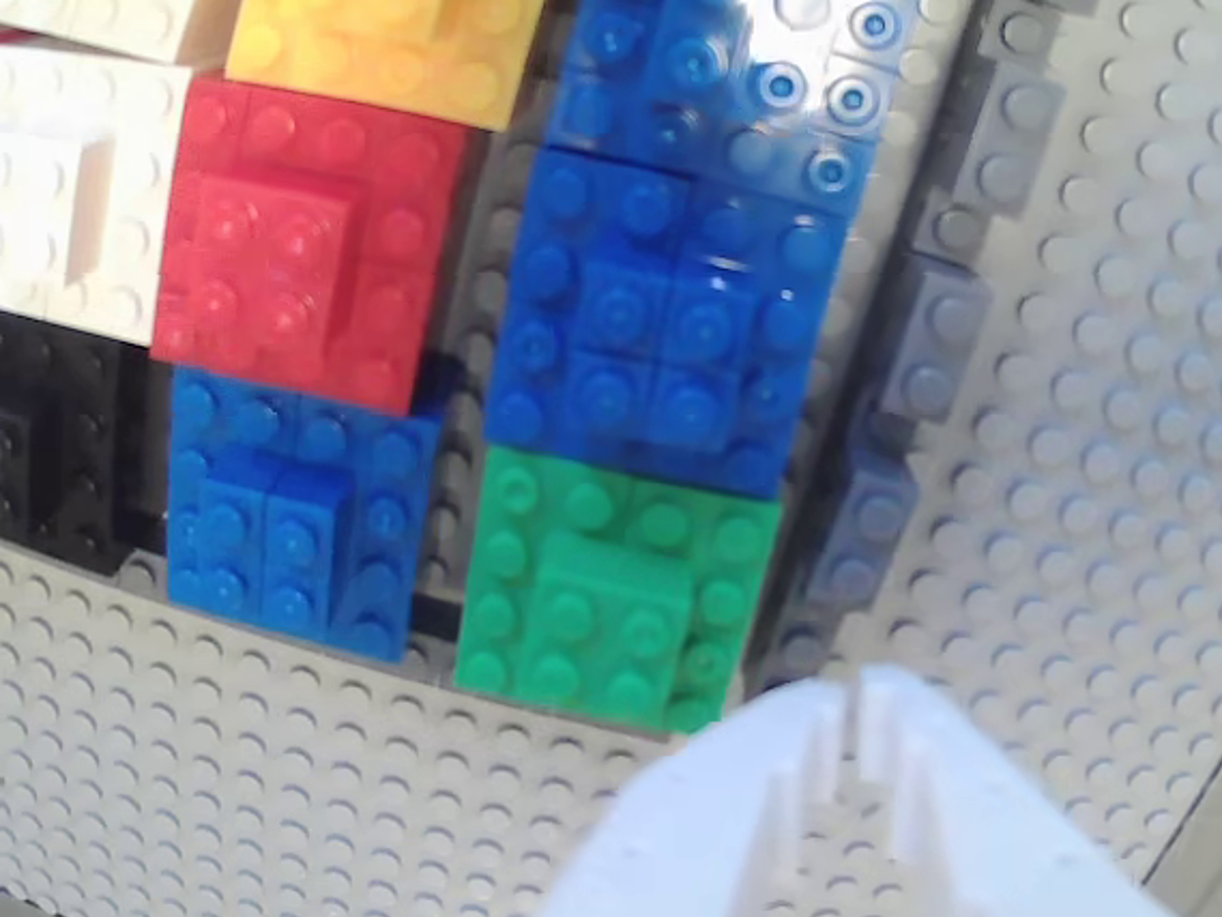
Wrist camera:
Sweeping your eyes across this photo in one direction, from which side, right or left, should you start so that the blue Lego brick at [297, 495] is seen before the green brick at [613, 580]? left
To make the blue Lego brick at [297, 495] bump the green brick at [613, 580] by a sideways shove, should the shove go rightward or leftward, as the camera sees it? rightward
